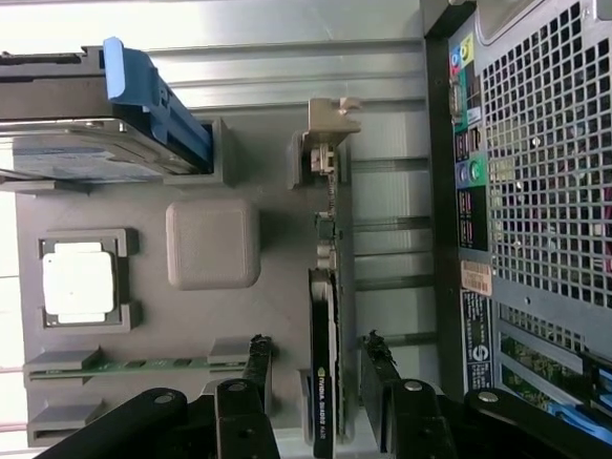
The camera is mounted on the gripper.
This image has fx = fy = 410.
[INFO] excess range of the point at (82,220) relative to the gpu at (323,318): 2.6 inches
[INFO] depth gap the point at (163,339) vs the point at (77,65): 5.9 inches
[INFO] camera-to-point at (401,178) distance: 11.0 inches
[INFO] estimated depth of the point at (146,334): 10.5 inches
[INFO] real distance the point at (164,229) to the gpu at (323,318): 5.1 inches
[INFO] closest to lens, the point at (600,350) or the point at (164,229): the point at (600,350)
